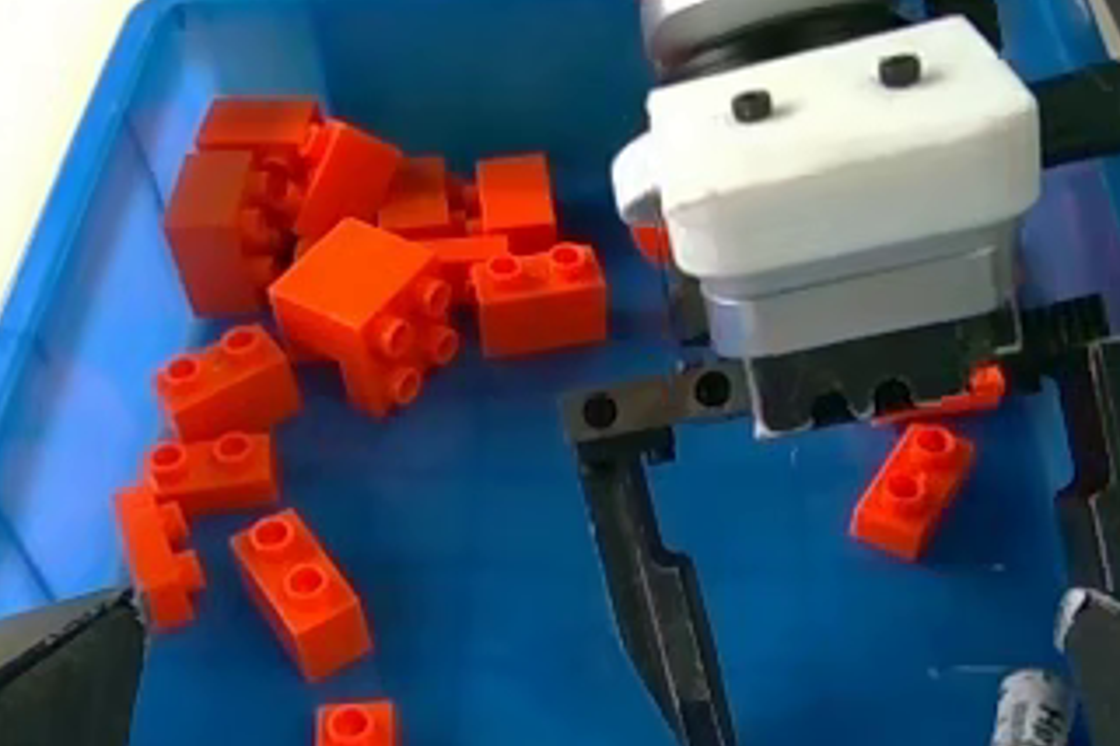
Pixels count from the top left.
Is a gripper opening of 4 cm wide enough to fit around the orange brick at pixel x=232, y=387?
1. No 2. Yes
2
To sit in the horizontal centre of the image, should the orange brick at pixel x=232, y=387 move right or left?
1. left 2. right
2
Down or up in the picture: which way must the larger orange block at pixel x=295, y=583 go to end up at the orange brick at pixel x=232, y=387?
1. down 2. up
2
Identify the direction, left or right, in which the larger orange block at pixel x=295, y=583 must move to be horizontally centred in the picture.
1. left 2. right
2
